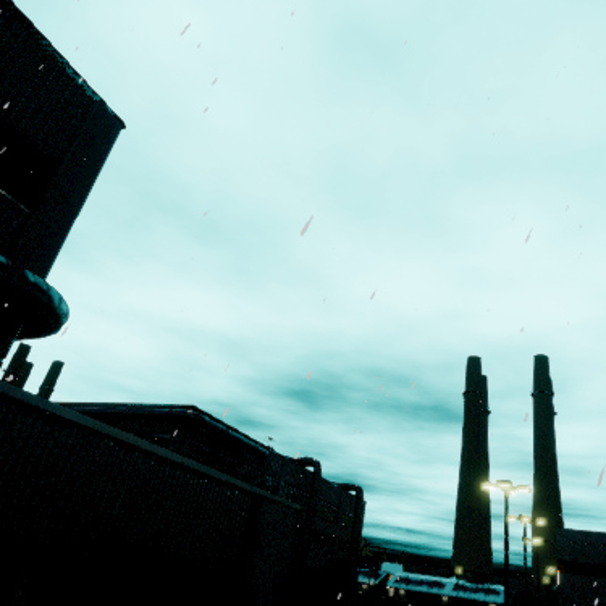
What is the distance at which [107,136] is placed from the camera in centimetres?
1541

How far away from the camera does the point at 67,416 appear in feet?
14.2

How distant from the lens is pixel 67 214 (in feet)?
46.3

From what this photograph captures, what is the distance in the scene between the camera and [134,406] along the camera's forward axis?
148 ft

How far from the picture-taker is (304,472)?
2292 inches
